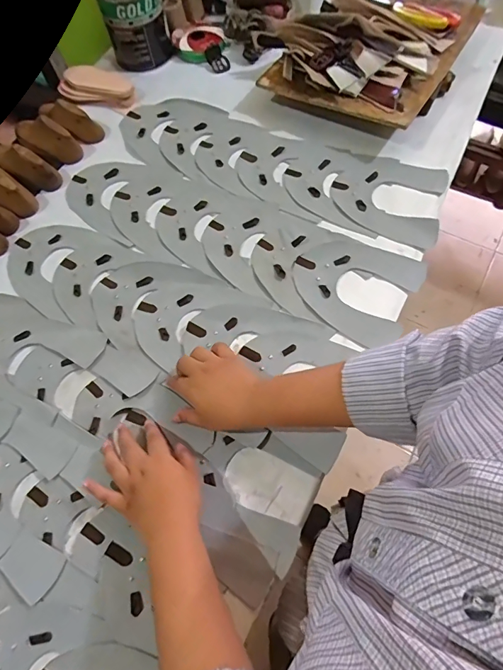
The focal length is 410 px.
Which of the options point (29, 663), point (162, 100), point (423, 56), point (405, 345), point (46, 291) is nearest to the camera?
point (405, 345)

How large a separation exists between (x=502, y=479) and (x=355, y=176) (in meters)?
0.556

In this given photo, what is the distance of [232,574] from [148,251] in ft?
1.400

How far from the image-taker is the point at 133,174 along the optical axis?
0.654 meters

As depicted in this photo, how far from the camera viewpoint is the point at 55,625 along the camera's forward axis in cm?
40.7

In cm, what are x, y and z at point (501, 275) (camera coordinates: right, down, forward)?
(88.1, -21.1, 143.4)

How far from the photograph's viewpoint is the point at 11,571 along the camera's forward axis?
42.7cm

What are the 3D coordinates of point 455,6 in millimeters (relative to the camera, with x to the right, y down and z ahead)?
(371, -599, 742)

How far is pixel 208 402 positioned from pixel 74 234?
363mm

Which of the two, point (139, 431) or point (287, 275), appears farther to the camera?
point (287, 275)

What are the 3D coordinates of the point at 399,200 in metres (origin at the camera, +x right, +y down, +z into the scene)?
(0.221, -0.200, 0.606)

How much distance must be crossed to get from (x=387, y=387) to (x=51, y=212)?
0.567 meters

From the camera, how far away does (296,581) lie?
498 millimetres

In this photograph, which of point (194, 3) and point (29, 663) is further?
point (194, 3)

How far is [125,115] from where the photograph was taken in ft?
2.332

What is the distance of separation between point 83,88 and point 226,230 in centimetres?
40.2

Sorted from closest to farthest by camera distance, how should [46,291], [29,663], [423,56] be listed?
[29,663] < [46,291] < [423,56]

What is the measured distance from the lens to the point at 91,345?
53.0 centimetres

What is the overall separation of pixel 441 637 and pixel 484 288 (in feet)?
4.839

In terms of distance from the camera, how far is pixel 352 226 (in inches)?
23.23

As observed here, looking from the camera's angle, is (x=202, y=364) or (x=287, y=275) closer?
(x=202, y=364)

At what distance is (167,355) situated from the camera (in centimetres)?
52.3

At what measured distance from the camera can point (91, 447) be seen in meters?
0.478
